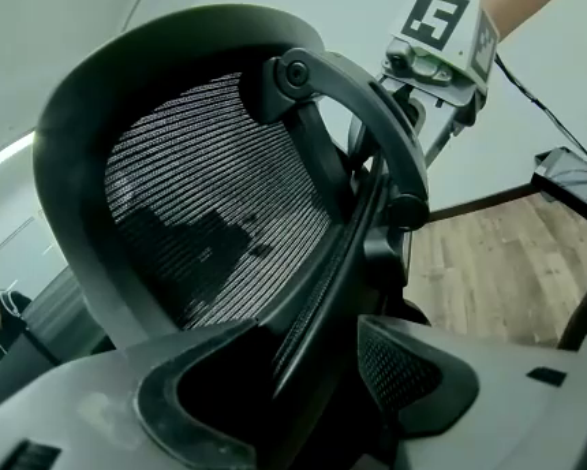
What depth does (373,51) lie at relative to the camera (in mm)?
932

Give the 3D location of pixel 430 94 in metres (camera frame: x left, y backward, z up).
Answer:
(-0.158, -0.178, 0.160)

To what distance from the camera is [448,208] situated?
4.300 ft

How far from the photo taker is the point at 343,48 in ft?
3.234

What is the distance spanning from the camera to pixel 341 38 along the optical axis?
95.0cm

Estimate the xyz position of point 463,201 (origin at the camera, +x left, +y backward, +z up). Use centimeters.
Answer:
(-124.8, -123.1, 22.8)

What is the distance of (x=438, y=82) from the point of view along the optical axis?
0.162 meters

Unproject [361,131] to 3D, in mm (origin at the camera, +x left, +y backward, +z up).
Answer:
(-73, -200, 112)

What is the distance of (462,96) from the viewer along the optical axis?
0.155m

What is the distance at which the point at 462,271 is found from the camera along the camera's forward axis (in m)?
1.004

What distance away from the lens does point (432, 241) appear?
130.2 centimetres

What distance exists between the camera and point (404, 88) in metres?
0.193
